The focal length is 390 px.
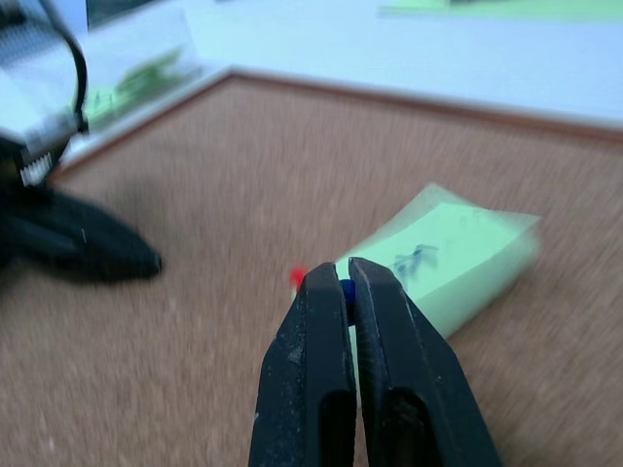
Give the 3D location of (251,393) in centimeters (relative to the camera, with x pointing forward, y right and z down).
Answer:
(12.1, -1.7, 5.1)

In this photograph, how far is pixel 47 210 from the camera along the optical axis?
0.563 feet

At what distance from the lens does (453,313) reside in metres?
0.123

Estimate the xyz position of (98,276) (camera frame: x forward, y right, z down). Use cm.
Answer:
(16.8, -9.2, 1.9)

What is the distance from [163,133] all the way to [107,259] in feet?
0.446

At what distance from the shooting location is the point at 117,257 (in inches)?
6.42

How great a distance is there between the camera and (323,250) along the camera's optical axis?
0.159 meters

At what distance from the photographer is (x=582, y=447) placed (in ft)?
0.312

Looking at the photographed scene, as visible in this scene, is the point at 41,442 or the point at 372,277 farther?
the point at 41,442

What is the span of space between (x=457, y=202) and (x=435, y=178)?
1.9 centimetres

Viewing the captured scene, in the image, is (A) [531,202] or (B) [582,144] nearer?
(A) [531,202]

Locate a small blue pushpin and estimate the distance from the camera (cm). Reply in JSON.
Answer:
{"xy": [346, 287], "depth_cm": 8.8}

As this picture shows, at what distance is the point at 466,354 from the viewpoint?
0.384 feet

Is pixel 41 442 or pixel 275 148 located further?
pixel 275 148

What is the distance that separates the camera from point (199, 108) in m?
0.291

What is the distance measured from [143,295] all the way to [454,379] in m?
0.133

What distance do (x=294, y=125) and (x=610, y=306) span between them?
18.4cm

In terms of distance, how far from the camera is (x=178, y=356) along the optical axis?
0.443 ft
